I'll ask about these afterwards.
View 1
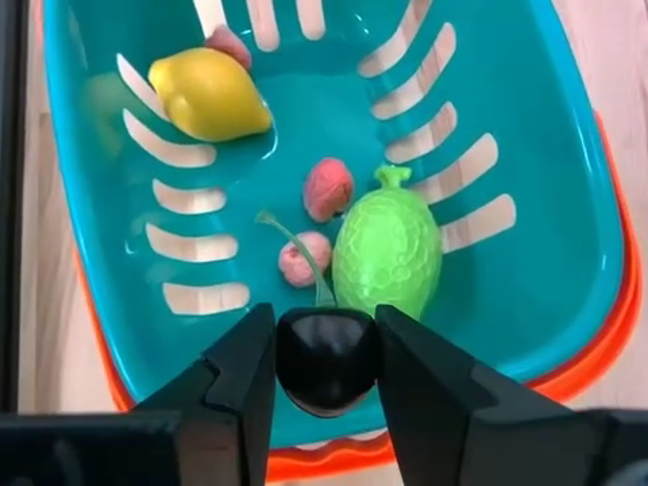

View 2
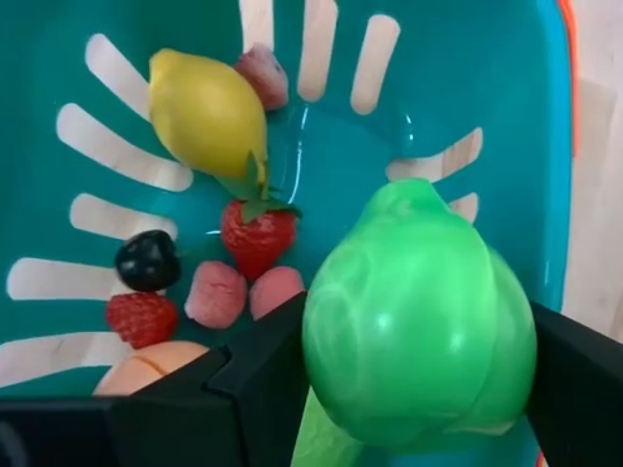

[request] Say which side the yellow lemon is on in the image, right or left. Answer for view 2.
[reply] Left.
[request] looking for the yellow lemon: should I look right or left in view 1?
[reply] Left.
